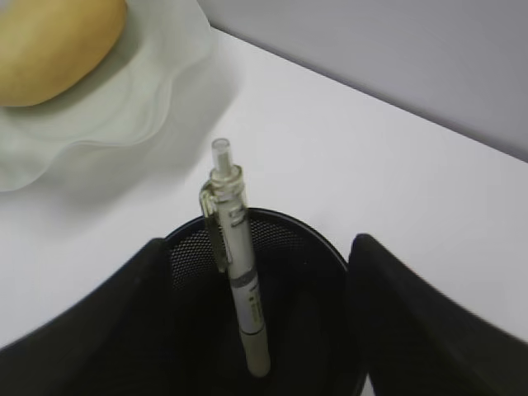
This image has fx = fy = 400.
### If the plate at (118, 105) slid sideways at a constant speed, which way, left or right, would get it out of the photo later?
right

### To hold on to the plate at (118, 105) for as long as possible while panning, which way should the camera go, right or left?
left

